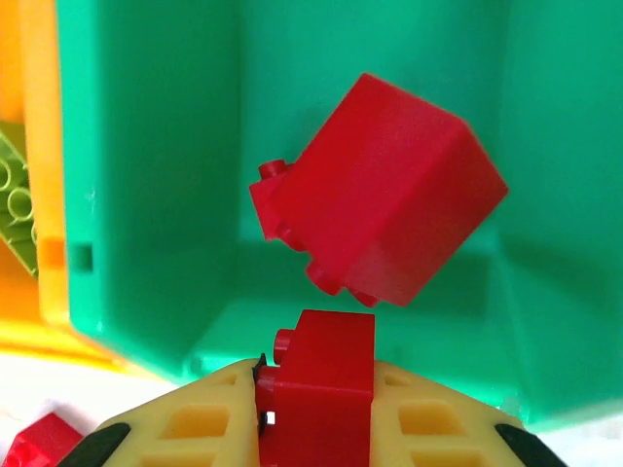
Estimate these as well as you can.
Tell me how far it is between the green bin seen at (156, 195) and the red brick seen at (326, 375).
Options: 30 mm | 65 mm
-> 65 mm
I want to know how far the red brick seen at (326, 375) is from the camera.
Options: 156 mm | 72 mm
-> 72 mm
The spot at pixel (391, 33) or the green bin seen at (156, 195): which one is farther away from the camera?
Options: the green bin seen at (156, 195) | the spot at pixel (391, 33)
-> the spot at pixel (391, 33)
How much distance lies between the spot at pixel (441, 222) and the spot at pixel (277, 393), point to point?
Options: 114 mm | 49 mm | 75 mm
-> 49 mm
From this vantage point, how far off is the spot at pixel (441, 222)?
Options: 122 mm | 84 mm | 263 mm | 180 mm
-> 84 mm
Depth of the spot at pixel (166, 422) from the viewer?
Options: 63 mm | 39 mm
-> 63 mm
